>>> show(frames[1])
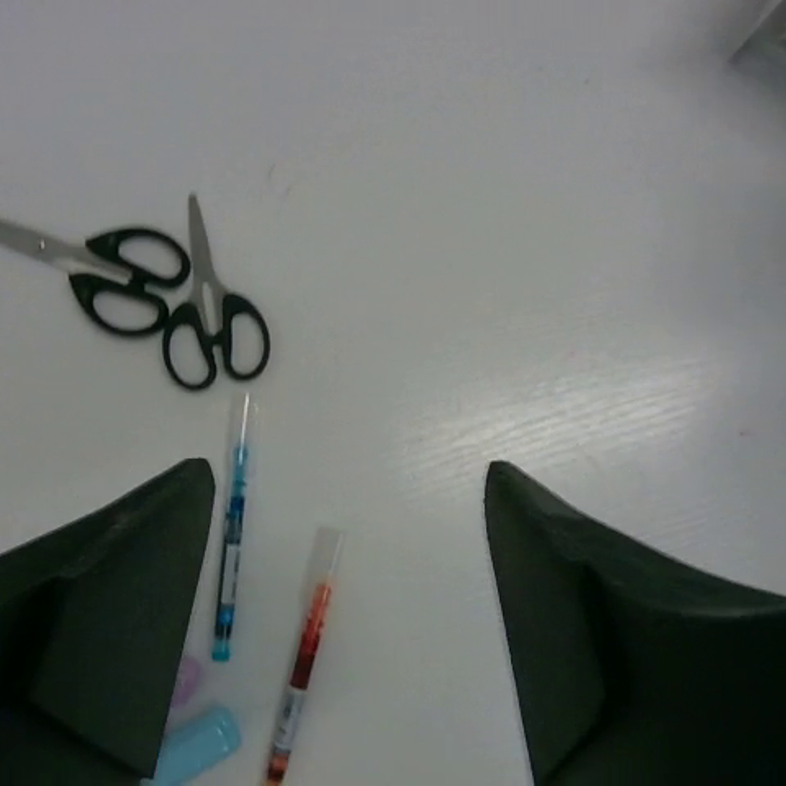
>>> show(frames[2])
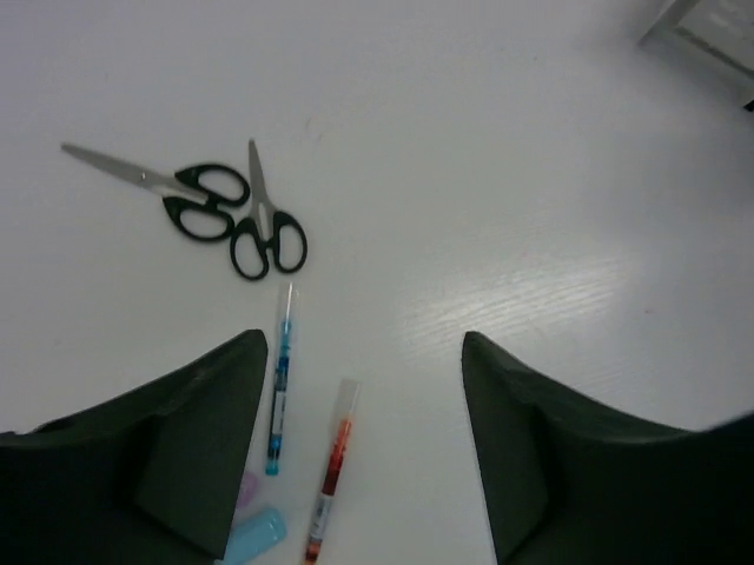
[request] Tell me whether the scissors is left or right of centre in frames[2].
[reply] left
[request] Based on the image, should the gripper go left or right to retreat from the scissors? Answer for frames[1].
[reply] right
